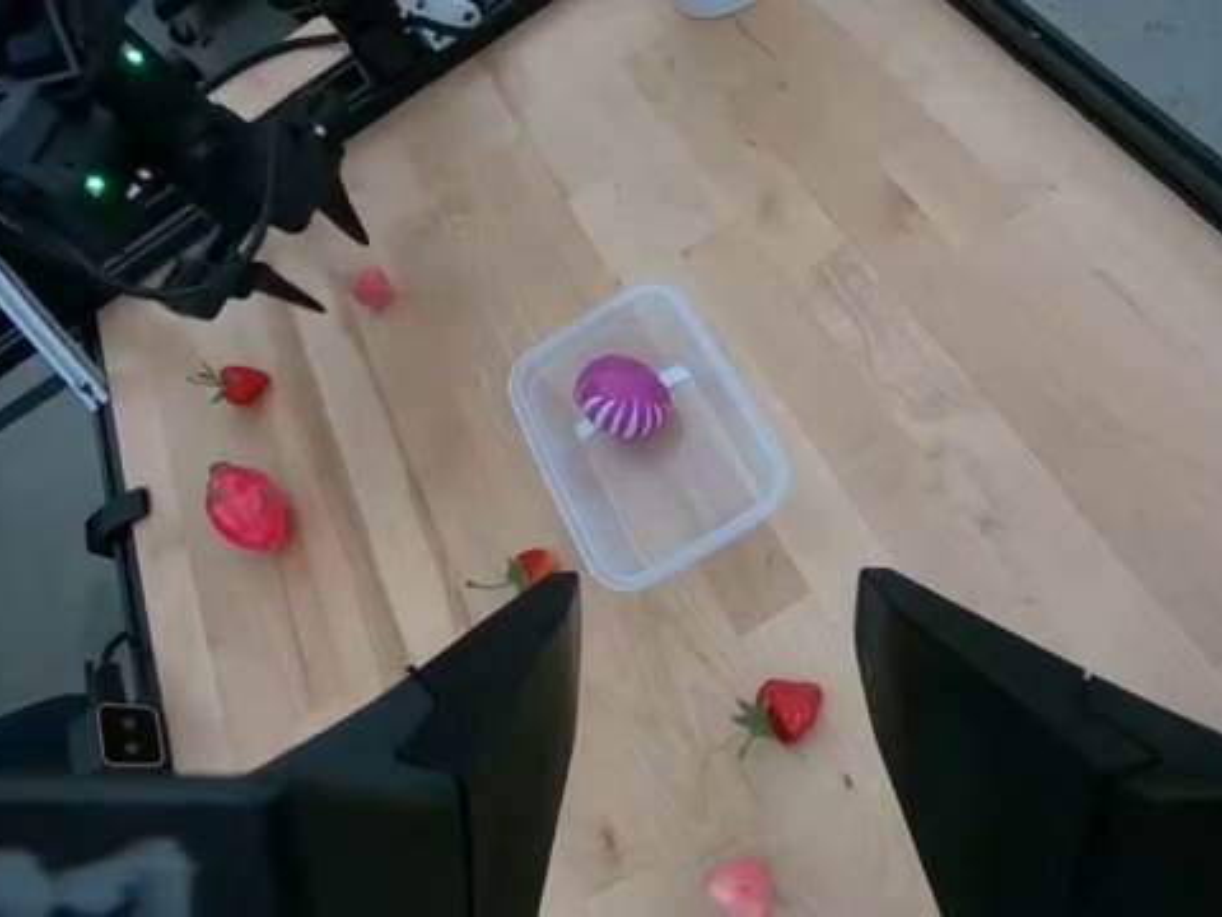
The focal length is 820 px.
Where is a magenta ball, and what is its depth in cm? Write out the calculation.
Position in the image: (619, 393)
Opposite edges: (590, 364), (655, 429)
Size in the image = √((655 − 590)² + (429 − 364)²) = 92 px
Physical size ≈ 5.5 cm
Depth = focal length × physical size ÷ size in the image = 820 × 5.5 ÷ 92 = 49.0 cm
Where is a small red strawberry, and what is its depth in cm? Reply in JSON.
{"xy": [240, 383], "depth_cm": 62.9}
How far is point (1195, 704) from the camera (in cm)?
37.8
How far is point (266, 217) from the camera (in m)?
0.486
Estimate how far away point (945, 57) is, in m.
0.558
